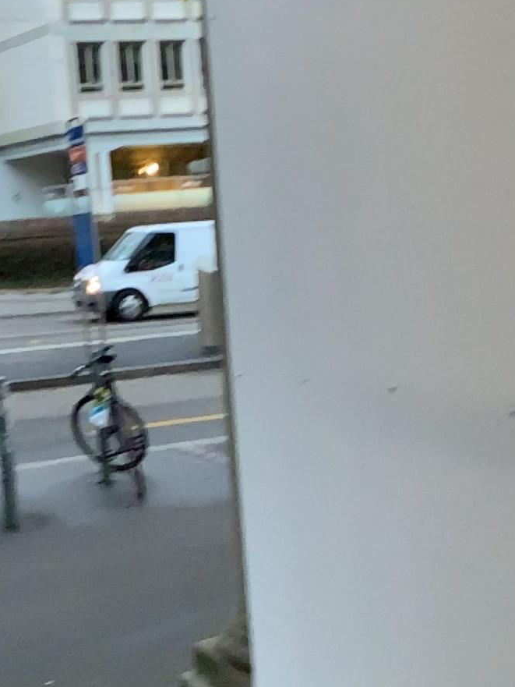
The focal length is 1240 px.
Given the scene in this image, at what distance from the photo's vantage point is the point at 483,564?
254cm

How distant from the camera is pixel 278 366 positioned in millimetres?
3328

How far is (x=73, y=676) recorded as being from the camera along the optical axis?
4640 mm

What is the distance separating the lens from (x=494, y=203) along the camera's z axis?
2.39 m

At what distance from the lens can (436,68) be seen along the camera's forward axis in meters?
2.52

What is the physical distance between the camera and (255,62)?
3251 millimetres

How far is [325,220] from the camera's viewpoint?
119 inches

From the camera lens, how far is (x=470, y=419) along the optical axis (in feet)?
8.34

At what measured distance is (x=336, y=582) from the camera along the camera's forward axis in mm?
3149
